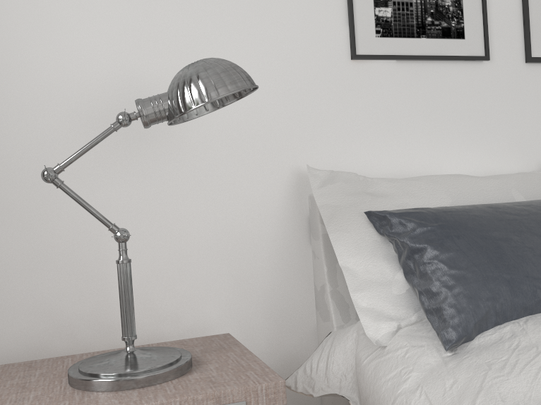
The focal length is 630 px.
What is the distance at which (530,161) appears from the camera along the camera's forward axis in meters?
2.30

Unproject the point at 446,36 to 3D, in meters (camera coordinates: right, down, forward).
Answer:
(0.62, -0.59, 2.19)

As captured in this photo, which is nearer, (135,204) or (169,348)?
(169,348)

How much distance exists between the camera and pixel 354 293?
164cm

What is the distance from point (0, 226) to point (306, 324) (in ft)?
3.17

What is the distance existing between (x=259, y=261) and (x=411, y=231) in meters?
0.56

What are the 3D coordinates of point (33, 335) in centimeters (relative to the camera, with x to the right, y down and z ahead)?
(-67, 38, 181)

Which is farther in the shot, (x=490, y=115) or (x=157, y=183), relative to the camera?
(x=490, y=115)

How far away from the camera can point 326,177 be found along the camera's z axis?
1944mm

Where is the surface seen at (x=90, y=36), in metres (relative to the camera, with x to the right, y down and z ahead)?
(-0.52, -0.48, 1.86)

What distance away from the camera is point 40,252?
181 cm

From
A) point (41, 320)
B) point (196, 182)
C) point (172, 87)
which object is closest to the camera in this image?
point (172, 87)

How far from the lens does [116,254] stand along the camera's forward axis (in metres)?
1.87

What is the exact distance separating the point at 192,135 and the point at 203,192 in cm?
18

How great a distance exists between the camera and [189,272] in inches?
76.2

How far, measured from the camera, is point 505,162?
2270 millimetres

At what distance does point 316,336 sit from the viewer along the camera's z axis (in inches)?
80.8

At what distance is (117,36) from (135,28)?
0.20 feet

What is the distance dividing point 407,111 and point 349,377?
3.12 feet

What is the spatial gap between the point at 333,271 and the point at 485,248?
0.53 meters

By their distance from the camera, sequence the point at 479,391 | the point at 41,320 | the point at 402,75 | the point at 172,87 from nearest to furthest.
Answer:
the point at 479,391 < the point at 172,87 < the point at 41,320 < the point at 402,75

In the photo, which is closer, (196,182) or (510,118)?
(196,182)

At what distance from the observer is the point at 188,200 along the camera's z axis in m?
1.93
